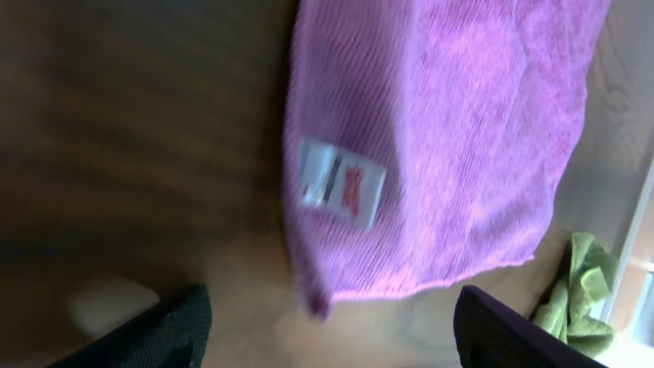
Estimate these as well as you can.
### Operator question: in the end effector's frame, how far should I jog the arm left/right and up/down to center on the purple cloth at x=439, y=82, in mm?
Move the gripper 50 mm right and 48 mm up.

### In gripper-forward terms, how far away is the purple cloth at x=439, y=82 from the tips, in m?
0.083 m.

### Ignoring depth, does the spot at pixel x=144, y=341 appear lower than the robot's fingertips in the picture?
Yes.

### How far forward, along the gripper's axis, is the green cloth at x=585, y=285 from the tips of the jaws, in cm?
Still 23.3 cm.

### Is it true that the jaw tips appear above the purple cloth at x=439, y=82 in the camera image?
No.

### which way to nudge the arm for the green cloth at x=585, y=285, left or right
Right, as far as I can tell.

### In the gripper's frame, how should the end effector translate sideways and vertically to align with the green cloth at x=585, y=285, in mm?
The alignment correction needed for the green cloth at x=585, y=285 in the end effector's frame is 310 mm right and 212 mm down.

